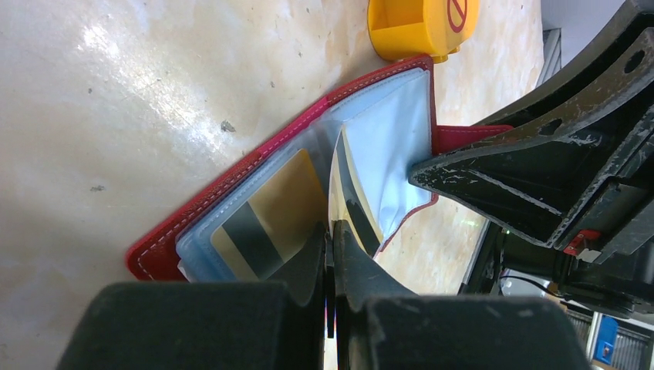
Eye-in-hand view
Report the depth value at the surface at [574, 38]. I need it in cm. Tell me briefly.
Somewhere near 47.6 cm.
Given the surface at [264, 153] and the surface at [495, 122], return the one closer to the camera. Tell me briefly.
It's the surface at [264, 153].
What is the direct line distance between the surface at [264, 153] and the surface at [557, 220] in cm? Tell me briefly.
I'd say 14.2 cm.
How far is the surface at [495, 122] away from the surface at [315, 103] in cm? Tell me briefly.
It comes to 9.5 cm.
distance the surface at [280, 237] and the surface at [336, 65]
I need it in cm. Tell me briefly.
They're about 8.2 cm apart.
does the camera sit more than 7 cm from the surface at [280, 237]
Reply YES or NO.
YES
The surface at [557, 220] is how far from the camera in cm? Tell me briefly.
16.0 cm.
